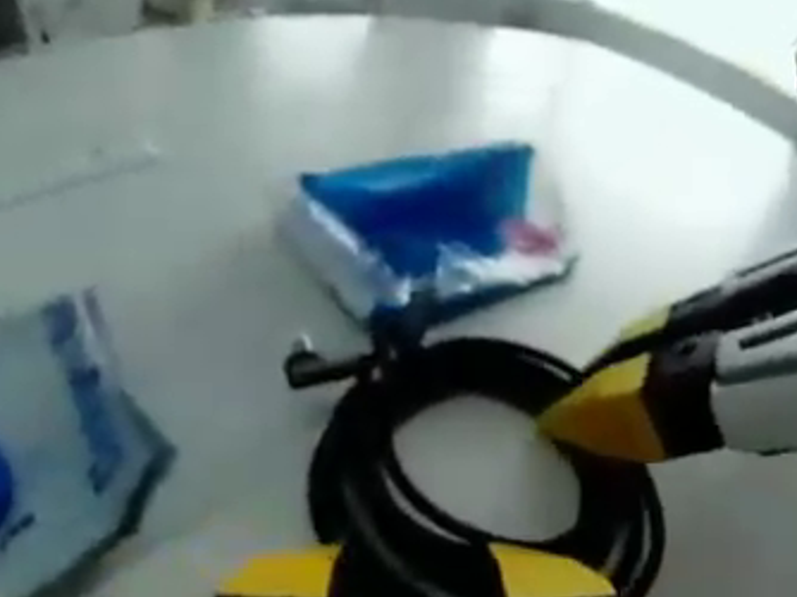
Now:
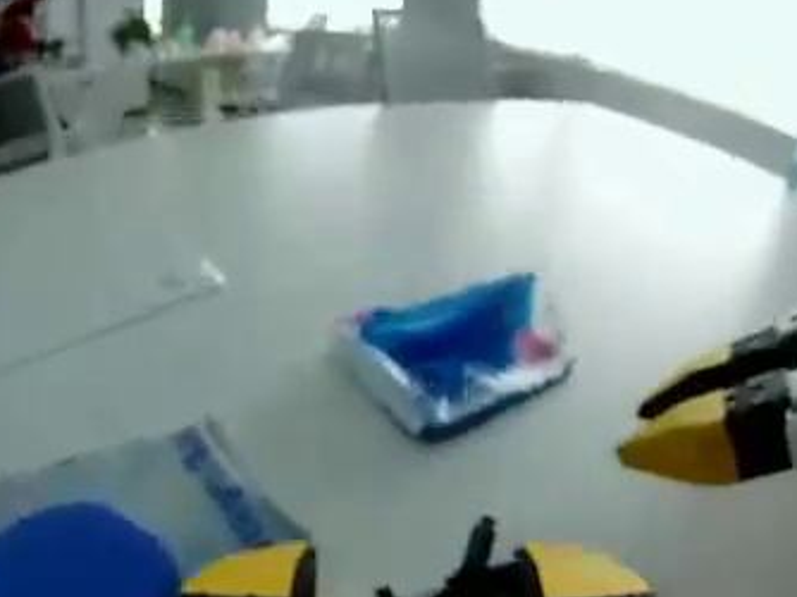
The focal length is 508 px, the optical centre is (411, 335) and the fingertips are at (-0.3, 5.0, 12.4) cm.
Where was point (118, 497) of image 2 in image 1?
out of view
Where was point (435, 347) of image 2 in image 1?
[401, 212]
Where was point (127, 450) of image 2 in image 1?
out of view
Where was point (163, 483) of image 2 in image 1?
[20, 365]
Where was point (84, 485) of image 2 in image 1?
out of view
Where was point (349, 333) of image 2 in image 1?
[293, 193]
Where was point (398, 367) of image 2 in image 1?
[348, 231]
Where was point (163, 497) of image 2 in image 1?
[14, 383]
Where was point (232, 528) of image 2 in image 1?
[83, 428]
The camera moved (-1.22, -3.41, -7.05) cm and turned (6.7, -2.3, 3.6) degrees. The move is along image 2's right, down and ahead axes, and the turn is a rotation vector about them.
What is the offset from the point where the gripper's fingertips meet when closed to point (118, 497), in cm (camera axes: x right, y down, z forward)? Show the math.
Same point in image 1: out of view, so can't triangulate
Depth by eye ≈ 19.9 cm
Right of the camera ≈ -13.7 cm
Down from the camera ≈ 7.5 cm
From the fingertips = (right, down, depth) - fingertips = (-13.7, 7.5, 19.9) - (-0.3, 5.0, 12.4) = (-13.4, 2.5, 7.5) cm
Would the fingertips close on that exact spot? no
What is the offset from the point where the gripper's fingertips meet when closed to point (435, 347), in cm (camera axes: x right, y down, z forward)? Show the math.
Same point in image 1: (401, 212)
Lens distortion: small
Without the rotation = (401, 212) rotated by (-6.7, 2.3, -3.6) degrees = (416, 274)
Shift in y = 274 - 347 = -73 px
Pixels from centre = 274 - 335 = -61 px
Depth = (focal length × move down - pixels from centre × move ahead) / shift = (508 × (-3.41) - (-61) × (-7.05)) / (-73) = (-1732.28 - 430.05) / (-73) = -2162.33 / (-73) = 29.6 cm
Right of the camera = (x - centre x) × depth / focal length = (435 - 411) × 29.6 / 508 = 1.4 cm
Down from the camera = (y - centre y) × depth / focal length = (347 - 335) × 29.6 / 508 = 0.7 cm
From the fingertips = (right, down, depth) - fingertips = (1.4, 0.7, 29.6) - (-0.3, 5.0, 12.4) = (1.7, -4.3, 17.2) cm
Would the fingertips close on that exact spot? no
